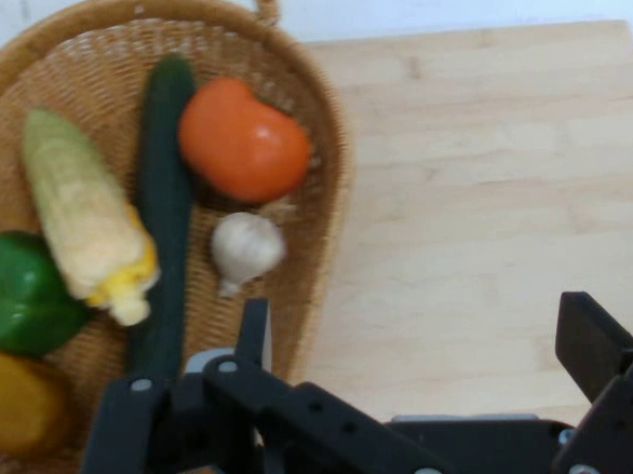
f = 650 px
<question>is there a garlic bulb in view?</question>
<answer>yes, there's a white garlic bulb in the basket.</answer>
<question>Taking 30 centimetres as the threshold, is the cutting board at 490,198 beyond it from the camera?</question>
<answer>Yes</answer>
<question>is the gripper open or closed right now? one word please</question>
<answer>open</answer>
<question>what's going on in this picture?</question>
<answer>a dark robot gripper is over a light wooden surface next to a wicker basket holding corn, garlic, a long dark green vegetable, something round and red-orange, and other produce.</answer>
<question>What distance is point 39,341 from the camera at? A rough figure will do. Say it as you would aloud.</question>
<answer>Forty centimetres</answer>
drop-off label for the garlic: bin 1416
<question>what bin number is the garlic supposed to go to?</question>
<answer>the garlic should go to bin 1416.</answer>
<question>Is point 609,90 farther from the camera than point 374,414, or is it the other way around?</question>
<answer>Point 609,90</answer>
